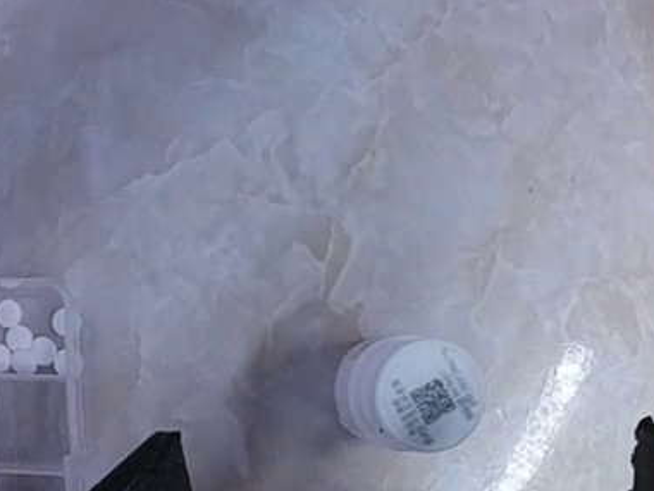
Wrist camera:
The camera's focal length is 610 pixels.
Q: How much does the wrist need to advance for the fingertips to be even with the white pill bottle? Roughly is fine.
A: 3 centimetres ahead.
